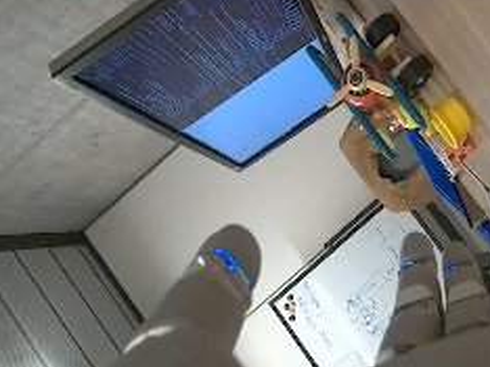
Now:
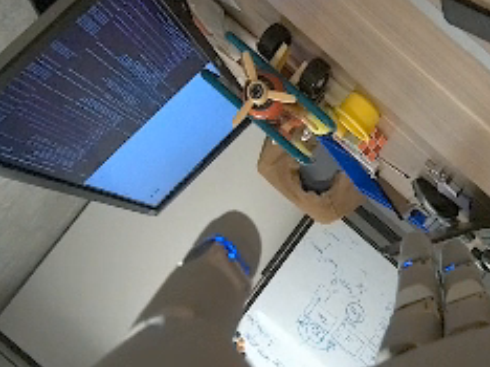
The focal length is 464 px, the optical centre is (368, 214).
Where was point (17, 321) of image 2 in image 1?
[103, 235]
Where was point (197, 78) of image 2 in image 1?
[302, 52]
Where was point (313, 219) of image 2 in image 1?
[383, 205]
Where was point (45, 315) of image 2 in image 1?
[126, 235]
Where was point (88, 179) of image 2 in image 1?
[188, 128]
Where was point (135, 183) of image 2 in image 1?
[227, 139]
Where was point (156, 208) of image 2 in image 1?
[241, 165]
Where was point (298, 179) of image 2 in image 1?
[376, 163]
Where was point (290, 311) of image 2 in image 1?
[343, 288]
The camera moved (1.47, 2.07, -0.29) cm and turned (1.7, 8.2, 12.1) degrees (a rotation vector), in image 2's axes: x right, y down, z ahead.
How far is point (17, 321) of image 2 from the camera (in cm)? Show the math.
In image 1: (103, 235)
Lens distortion: small, but non-square pixels can throw off triangulation
Estimated depth: about 218.7 cm
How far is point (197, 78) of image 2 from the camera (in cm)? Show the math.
In image 1: (302, 52)
Lens distortion: small, but non-square pixels can throw off triangulation
Estimated depth: about 91.5 cm
